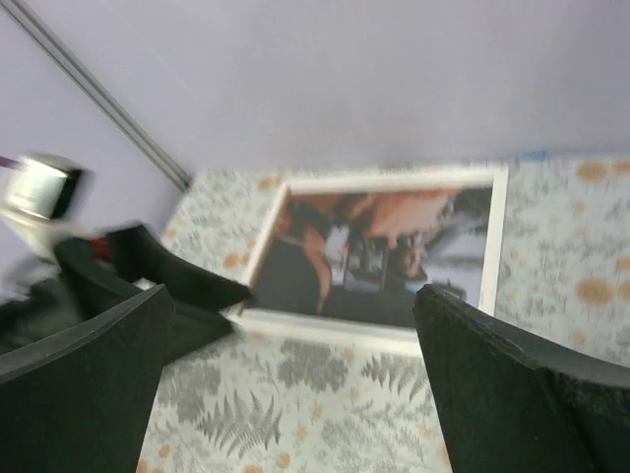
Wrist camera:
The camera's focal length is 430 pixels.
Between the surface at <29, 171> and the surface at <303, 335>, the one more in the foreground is the surface at <29, 171>.
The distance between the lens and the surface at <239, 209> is 94.3 centimetres.
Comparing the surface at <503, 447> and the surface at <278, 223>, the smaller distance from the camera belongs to the surface at <503, 447>.
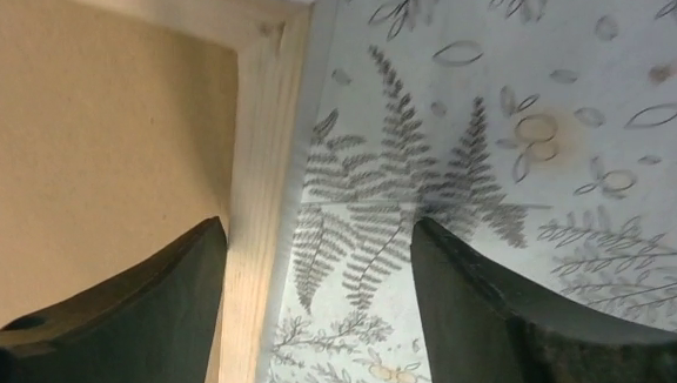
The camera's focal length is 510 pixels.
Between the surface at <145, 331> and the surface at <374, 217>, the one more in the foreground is the surface at <145, 331>.
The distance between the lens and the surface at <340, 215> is 16.0 centimetres.
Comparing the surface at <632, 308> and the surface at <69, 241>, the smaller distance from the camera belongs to the surface at <632, 308>.
